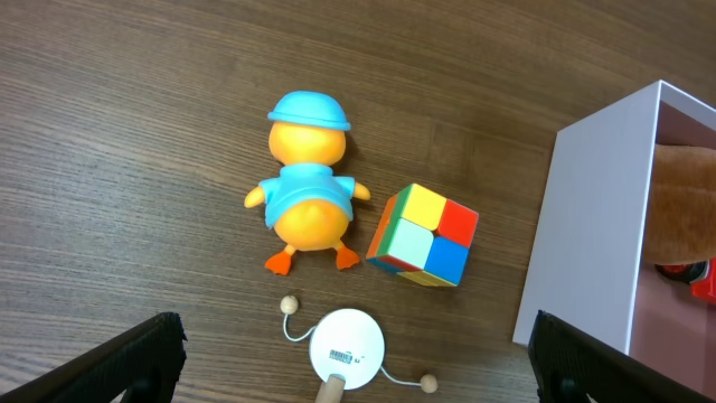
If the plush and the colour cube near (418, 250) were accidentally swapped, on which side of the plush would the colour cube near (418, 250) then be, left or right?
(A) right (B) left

(A) right

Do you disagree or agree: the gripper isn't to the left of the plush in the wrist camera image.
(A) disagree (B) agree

(A) disagree

